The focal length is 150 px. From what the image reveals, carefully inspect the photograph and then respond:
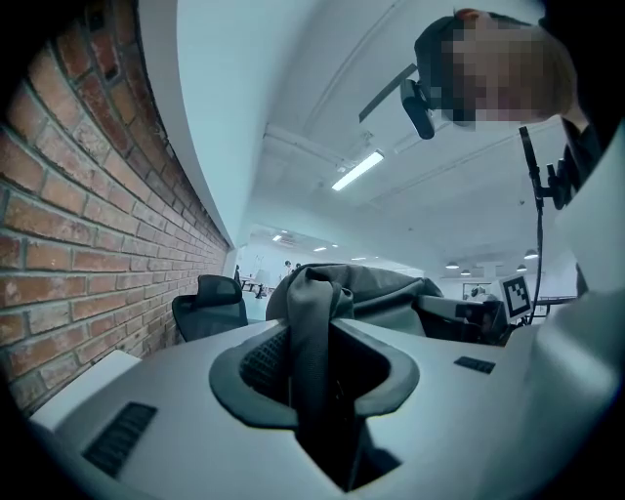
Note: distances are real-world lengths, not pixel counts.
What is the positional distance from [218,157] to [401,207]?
13.519ft

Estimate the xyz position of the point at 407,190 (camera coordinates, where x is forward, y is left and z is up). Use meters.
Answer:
(2.859, -2.075, 1.283)

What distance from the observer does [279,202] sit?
3.196 meters

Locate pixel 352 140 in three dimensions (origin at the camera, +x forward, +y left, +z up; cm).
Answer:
(194.4, -57.9, 166.8)

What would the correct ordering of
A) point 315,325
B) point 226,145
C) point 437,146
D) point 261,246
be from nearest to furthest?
point 315,325 < point 226,145 < point 437,146 < point 261,246

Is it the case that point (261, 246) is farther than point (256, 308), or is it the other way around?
point (261, 246)

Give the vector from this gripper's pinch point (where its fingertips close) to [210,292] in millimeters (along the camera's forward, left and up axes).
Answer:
(575, 566, -184)

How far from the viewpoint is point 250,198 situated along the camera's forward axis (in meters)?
2.944

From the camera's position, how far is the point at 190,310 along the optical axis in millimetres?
569

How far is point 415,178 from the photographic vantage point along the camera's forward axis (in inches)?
96.45

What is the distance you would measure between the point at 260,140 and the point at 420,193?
131.04 inches

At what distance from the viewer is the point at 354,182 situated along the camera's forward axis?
2976 millimetres

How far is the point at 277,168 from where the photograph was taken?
2.631m

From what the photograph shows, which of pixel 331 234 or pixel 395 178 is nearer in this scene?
pixel 395 178

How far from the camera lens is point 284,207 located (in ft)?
10.620

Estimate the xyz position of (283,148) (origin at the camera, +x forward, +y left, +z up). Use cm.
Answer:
(214.4, 50.3, 164.0)

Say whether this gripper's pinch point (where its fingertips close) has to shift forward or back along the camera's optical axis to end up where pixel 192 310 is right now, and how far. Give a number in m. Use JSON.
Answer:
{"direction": "forward", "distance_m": 0.471}

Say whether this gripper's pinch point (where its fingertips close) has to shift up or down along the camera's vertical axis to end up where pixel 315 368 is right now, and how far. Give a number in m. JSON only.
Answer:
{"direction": "down", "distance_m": 0.026}

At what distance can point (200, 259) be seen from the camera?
43.63 inches

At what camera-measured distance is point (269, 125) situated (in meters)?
1.471

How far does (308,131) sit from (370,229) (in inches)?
122.96

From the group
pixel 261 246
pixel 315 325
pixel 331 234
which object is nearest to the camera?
pixel 315 325

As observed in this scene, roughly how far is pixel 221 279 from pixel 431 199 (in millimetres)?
4169

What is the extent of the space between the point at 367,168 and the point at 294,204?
183.1 cm

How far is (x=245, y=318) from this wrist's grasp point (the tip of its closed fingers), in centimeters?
104.1

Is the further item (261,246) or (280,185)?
(261,246)

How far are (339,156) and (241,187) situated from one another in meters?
1.378
